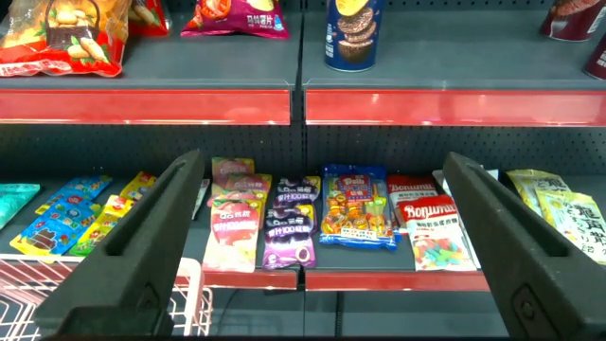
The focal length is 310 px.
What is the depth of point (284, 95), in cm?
34.9
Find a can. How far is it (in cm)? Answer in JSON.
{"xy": [354, 15], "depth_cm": 33.6}
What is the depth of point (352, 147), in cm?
77.2
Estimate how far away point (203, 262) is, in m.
0.642
